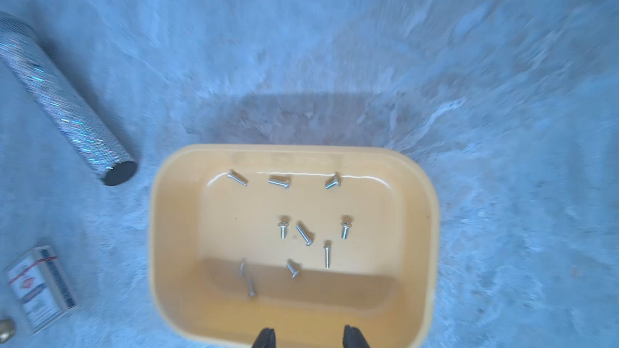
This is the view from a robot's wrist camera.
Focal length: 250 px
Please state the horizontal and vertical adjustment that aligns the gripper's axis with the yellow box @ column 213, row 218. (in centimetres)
left: 11.1cm, down: 5.7cm
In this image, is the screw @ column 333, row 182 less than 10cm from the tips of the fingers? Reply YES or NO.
NO
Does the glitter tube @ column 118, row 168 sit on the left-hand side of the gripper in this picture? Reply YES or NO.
YES
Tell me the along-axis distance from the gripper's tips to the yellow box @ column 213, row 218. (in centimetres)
approximately 18.0cm
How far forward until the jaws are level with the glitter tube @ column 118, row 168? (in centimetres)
approximately 19.7cm
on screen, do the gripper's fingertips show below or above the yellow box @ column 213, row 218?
below
